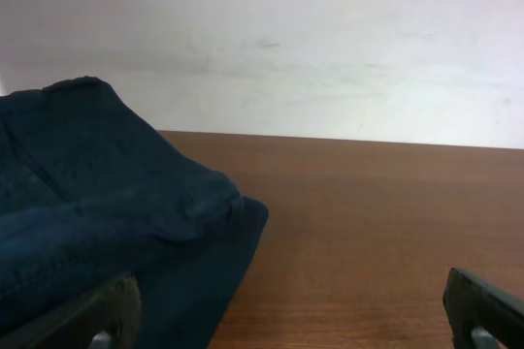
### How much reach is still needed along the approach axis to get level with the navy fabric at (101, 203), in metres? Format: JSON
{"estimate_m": 0.092}

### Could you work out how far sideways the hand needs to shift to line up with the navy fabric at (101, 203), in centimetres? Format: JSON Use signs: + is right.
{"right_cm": -11.7}

